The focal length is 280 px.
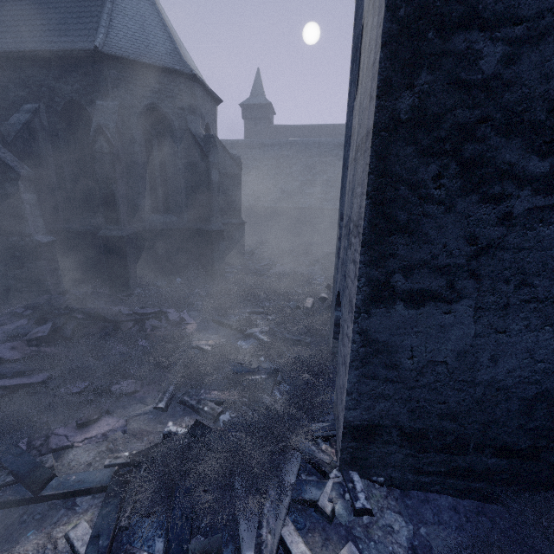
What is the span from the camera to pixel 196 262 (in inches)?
435

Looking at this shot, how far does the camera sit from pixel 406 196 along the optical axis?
265 centimetres

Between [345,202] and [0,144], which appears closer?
[345,202]

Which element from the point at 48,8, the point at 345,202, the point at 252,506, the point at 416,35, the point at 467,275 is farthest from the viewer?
the point at 48,8

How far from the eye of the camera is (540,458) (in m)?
3.10

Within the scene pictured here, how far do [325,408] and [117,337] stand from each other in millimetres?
5013

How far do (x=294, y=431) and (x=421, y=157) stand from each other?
369 centimetres

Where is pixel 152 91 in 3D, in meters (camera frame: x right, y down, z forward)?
(-4.09, -6.11, 9.12)

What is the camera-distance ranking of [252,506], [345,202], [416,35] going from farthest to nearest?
[345,202]
[252,506]
[416,35]

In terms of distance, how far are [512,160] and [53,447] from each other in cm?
630

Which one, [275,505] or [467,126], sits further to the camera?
[275,505]

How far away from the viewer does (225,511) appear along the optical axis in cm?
295

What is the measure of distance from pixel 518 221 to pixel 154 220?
34.0ft

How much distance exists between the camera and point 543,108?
2.34 metres

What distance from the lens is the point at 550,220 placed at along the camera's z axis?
8.29 ft

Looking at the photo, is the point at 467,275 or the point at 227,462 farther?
the point at 227,462

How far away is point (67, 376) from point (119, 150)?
6.91 metres

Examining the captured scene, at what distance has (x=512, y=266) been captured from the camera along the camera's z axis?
2664 millimetres

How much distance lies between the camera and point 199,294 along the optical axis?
990 centimetres

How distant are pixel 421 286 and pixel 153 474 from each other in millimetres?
3680

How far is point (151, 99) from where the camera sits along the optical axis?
9148 mm

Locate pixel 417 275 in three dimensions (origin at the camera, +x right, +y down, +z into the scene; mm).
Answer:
(1426, -13, 2809)

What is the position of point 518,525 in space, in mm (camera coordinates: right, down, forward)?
(2525, 2588, 2891)
